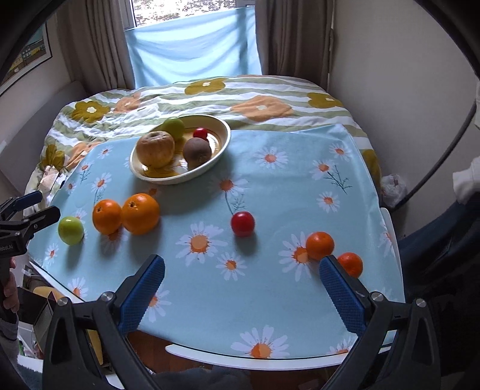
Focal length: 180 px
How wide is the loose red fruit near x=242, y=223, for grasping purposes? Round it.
3 cm.
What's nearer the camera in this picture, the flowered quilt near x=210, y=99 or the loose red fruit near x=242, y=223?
The loose red fruit.
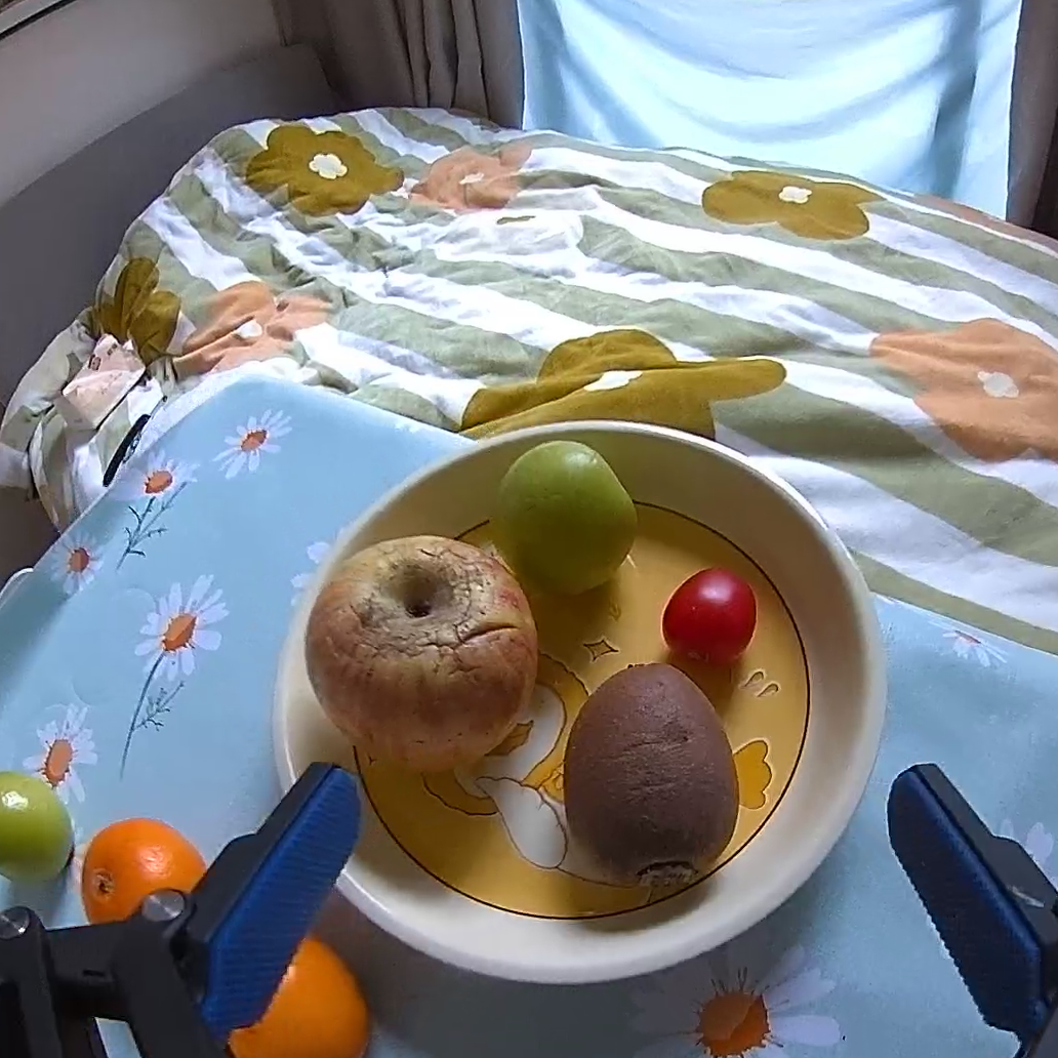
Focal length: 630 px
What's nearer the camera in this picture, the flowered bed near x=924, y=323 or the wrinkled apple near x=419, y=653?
The wrinkled apple.
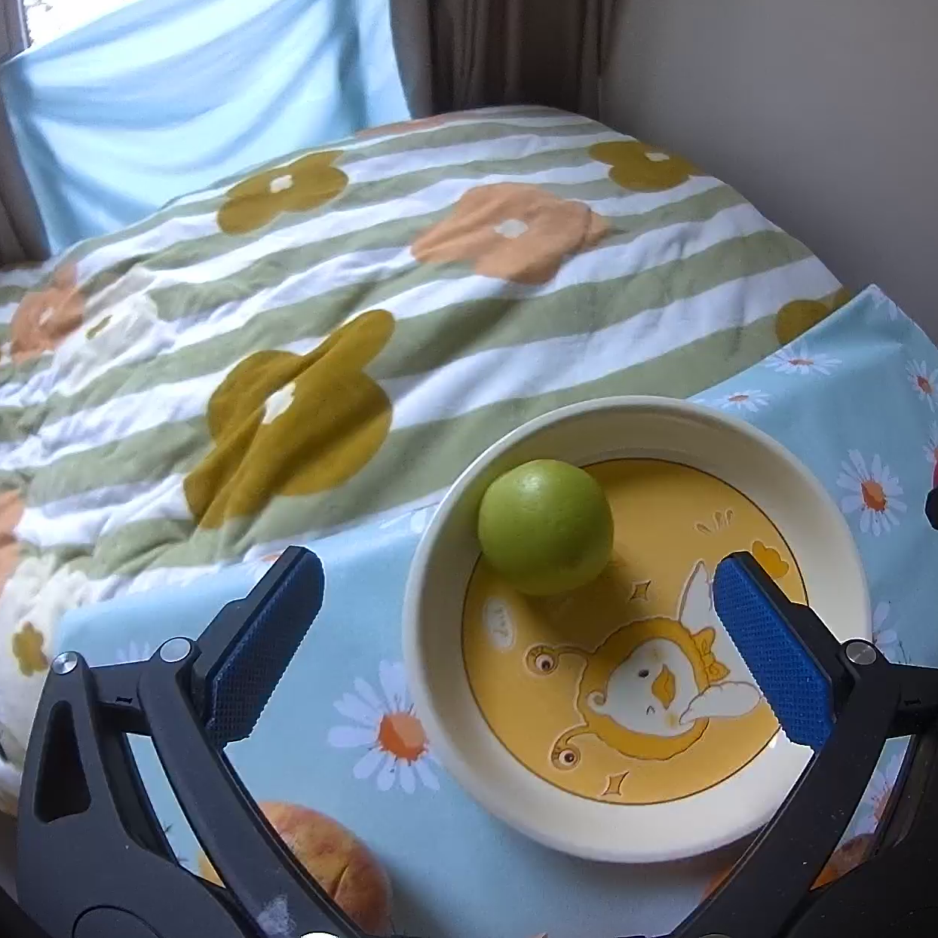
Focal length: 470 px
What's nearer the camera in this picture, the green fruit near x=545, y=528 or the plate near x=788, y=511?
The green fruit.
